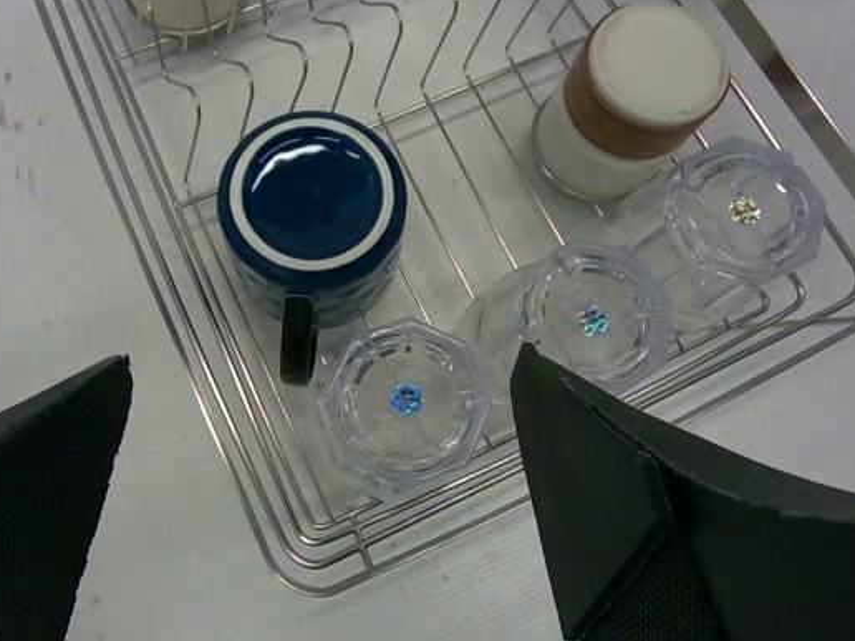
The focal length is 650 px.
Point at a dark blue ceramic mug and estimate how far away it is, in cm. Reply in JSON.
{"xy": [310, 192], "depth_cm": 27.6}
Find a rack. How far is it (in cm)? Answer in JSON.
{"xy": [429, 20], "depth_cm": 42.9}
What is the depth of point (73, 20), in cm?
42.9
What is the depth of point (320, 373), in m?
0.367
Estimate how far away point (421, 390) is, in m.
0.256
